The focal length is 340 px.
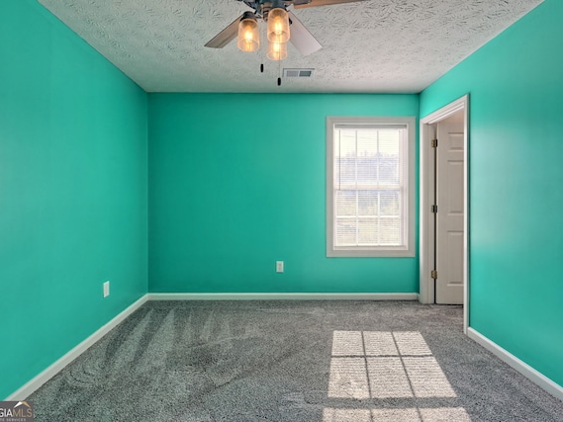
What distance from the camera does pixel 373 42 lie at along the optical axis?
2646 mm

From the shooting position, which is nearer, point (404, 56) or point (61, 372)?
point (61, 372)

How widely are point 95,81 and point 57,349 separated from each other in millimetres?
2115

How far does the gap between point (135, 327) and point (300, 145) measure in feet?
8.46

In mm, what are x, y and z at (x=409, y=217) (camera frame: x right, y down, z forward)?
(1515, 82, 3950)

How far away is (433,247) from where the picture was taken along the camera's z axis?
3.79 m

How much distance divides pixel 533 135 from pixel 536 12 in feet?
2.59

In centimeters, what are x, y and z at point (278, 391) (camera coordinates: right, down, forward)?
(-2, 111, 206)

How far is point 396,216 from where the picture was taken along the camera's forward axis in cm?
404

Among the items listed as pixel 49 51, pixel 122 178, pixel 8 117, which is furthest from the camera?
pixel 122 178

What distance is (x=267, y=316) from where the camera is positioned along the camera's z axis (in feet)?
11.2

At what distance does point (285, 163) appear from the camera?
13.0ft

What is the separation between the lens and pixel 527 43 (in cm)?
221

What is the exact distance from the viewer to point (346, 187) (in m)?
4.02

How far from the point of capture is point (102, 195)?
3.00 m

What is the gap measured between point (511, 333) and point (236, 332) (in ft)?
7.06

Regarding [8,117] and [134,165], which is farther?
[134,165]

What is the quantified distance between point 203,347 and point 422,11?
115 inches

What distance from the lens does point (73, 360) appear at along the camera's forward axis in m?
2.48

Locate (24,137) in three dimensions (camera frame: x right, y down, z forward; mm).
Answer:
(-1537, -438, 2032)

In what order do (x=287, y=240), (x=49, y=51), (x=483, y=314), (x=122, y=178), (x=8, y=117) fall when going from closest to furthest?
(x=8, y=117) < (x=49, y=51) < (x=483, y=314) < (x=122, y=178) < (x=287, y=240)

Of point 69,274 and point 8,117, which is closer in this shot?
point 8,117

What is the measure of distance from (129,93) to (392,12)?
265cm
